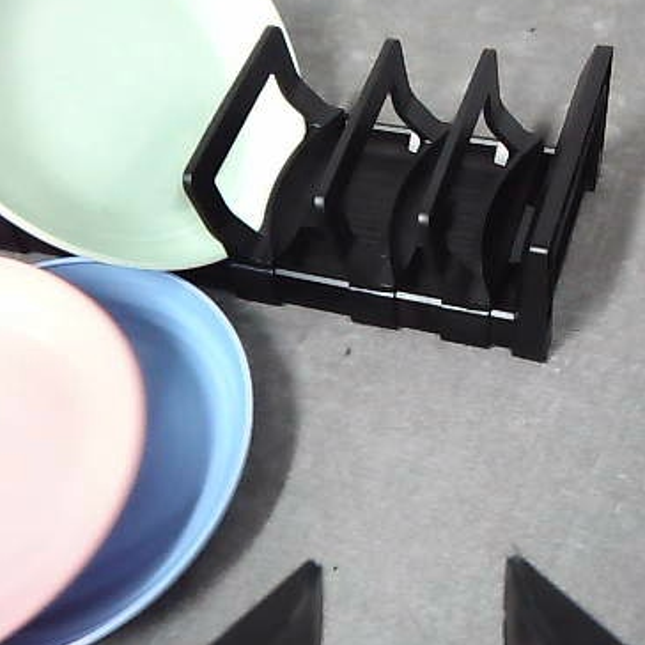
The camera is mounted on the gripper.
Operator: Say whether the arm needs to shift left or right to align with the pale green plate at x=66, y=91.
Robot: Left
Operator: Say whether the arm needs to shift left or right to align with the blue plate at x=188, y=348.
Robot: Left
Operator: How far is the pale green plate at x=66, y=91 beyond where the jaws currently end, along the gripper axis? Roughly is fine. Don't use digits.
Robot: Two hundred ninety-six millimetres
